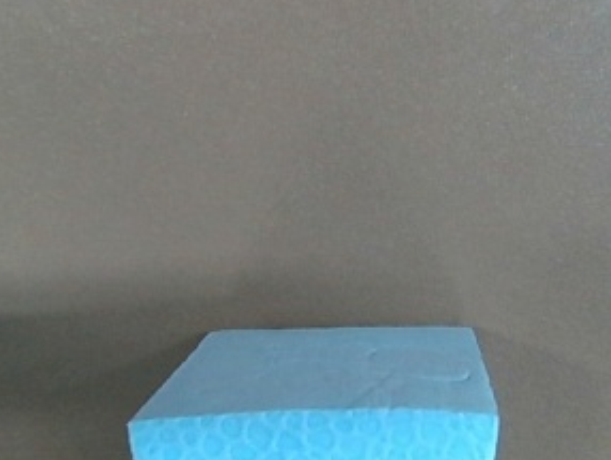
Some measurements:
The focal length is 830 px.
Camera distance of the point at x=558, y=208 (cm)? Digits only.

18.4

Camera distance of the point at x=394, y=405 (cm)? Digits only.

12.5

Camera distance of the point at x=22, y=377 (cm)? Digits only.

20.4

